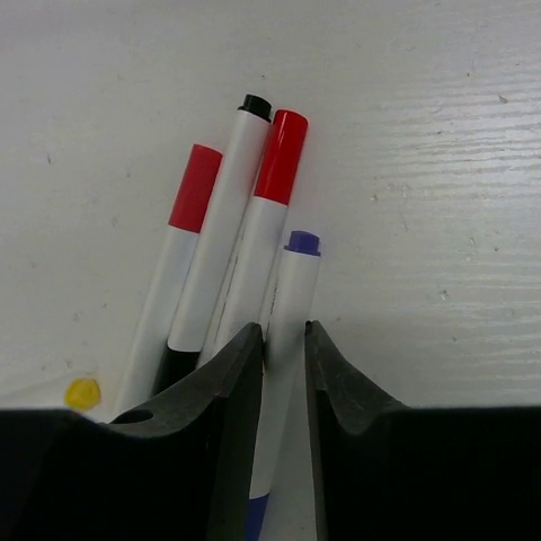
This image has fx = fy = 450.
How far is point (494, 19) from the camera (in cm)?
13.8
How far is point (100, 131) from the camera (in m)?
0.175
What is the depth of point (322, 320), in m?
0.153
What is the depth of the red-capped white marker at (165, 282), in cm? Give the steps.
True size ≈ 1.2 cm
Edges: (152, 278), (183, 287)
Apparent size = √((183 − 152)² + (287 − 278)²) = 32 px
Distance = focal length × true size ÷ apparent size = 450 × 1.2 ÷ 32 = 16.9 cm
